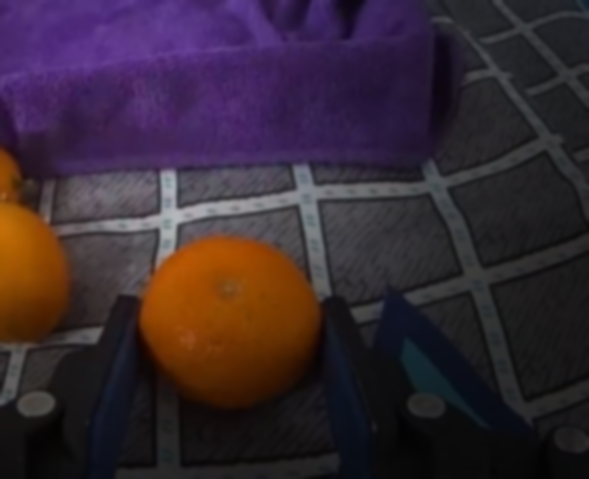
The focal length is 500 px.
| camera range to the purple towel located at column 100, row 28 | 20 centimetres. |
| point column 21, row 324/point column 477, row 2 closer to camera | Point column 21, row 324. |
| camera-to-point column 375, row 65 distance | 14 centimetres. |
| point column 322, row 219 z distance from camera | 15 centimetres. |
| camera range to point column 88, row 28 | 20 centimetres. |
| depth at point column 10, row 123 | 14 centimetres. |
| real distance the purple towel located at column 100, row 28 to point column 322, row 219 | 14 centimetres. |
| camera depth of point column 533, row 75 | 18 centimetres. |
